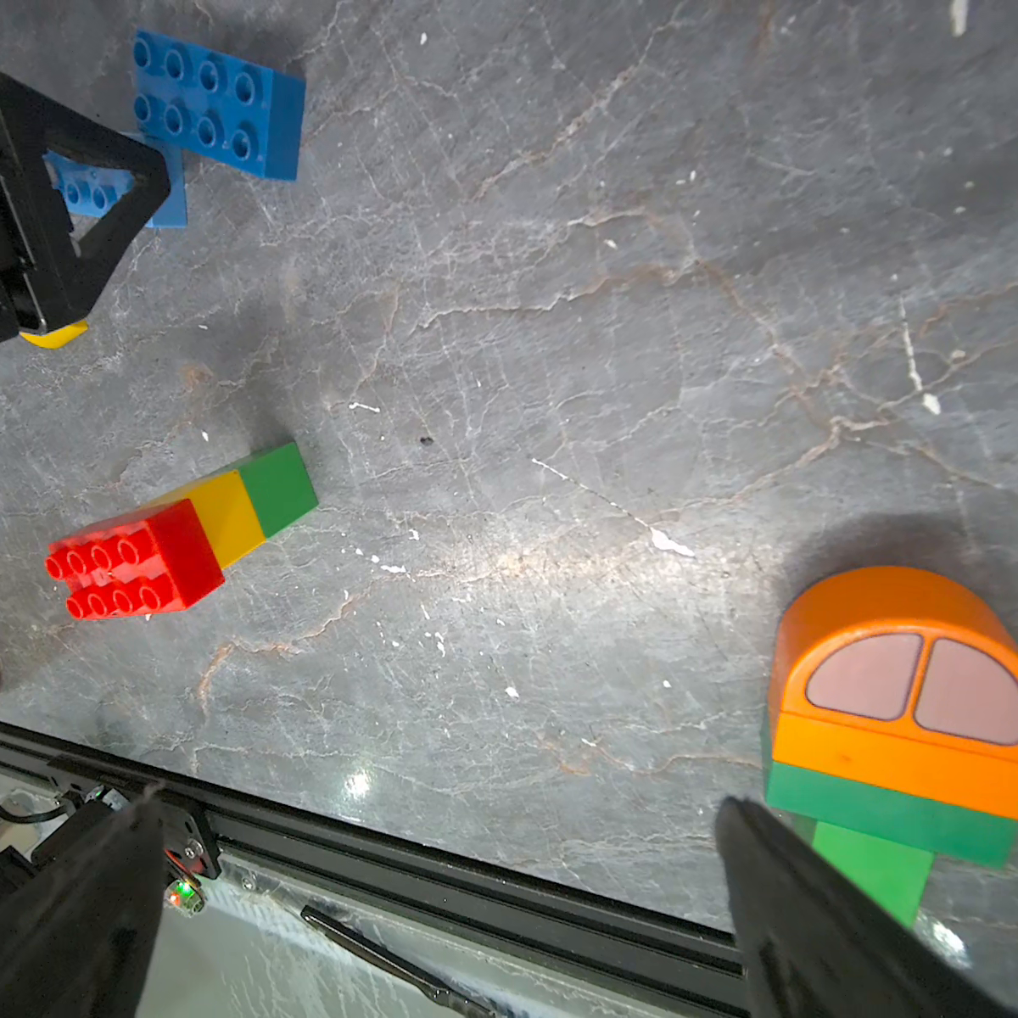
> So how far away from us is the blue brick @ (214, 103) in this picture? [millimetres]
That's 207 millimetres.
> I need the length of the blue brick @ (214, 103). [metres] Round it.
Roughly 0.07 metres.
